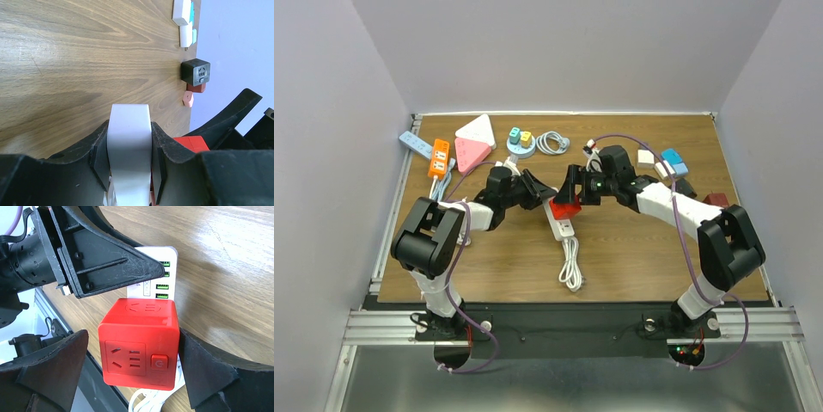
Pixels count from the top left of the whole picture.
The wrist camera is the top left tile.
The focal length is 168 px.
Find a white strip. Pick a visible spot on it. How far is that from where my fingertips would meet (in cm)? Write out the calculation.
Where the fingertips would meet: at (131, 123), depth ≈ 14.9 cm
White strip: at (129, 141), depth ≈ 11.2 cm
Ahead = object depth - fingertip depth = 11.2 - 14.9 = -3.7 cm
Right of the fingertips ≈ 0.0 cm
Down from the fingertips ≈ 0.8 cm
Total distance = √(ahead² + right² + down²) = √((-3.7)² + 0.0² + 0.8²) = 3.8 cm
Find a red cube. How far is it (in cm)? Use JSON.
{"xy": [191, 143], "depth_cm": 16.8}
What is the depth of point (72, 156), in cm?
7.3
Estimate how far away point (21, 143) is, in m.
0.137
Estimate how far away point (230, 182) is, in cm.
3.1
